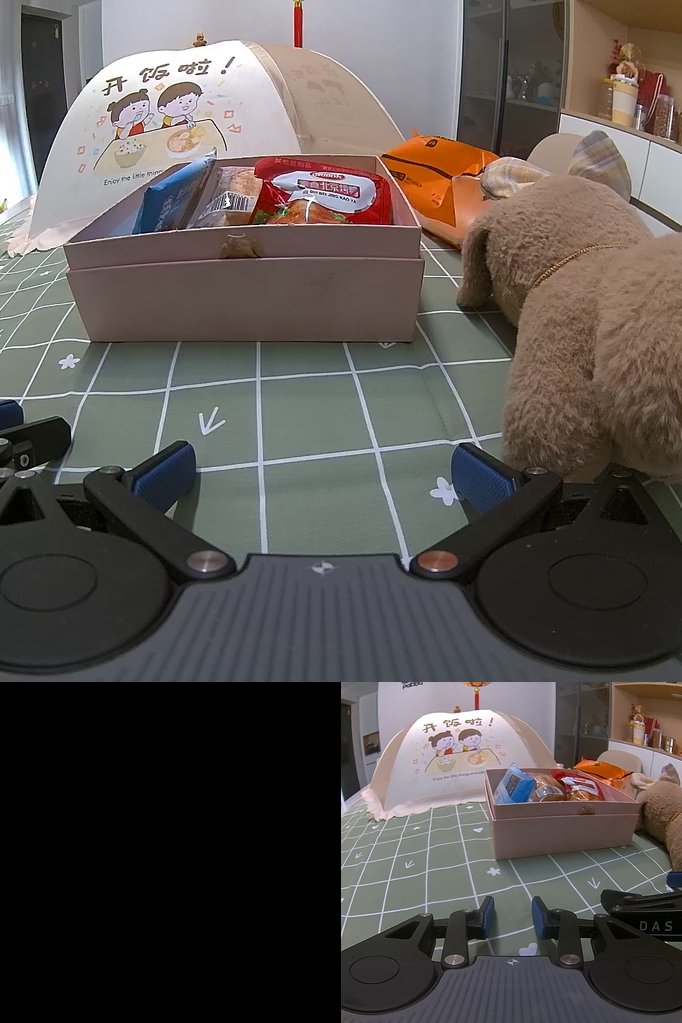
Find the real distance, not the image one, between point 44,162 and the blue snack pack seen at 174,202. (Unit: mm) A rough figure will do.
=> 3650 millimetres
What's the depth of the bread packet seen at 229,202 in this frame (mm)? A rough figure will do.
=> 236 millimetres
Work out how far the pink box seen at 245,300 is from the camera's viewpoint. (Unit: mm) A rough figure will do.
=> 201 millimetres
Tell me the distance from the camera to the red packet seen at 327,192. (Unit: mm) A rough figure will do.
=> 243 millimetres
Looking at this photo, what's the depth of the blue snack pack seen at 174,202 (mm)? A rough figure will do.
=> 224 millimetres
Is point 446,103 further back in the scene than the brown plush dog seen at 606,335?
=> Yes
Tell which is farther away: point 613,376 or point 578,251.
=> Point 578,251
